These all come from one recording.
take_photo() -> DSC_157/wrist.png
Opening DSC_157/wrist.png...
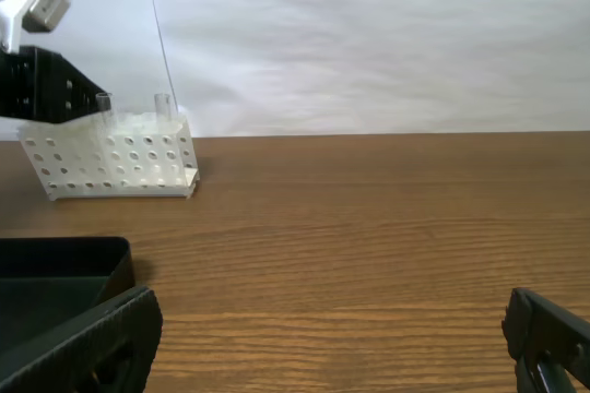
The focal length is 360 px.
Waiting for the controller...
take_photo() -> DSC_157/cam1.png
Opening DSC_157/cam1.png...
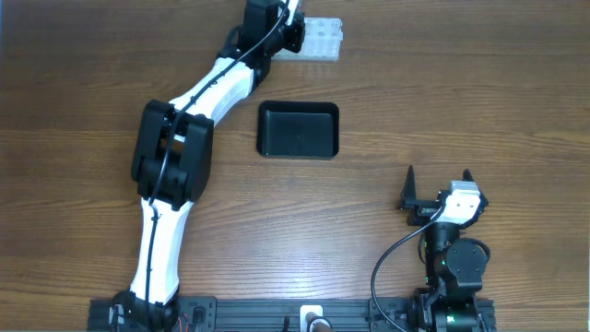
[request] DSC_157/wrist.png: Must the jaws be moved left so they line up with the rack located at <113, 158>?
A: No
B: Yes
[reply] B
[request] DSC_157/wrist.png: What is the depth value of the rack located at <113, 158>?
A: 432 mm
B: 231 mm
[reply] A
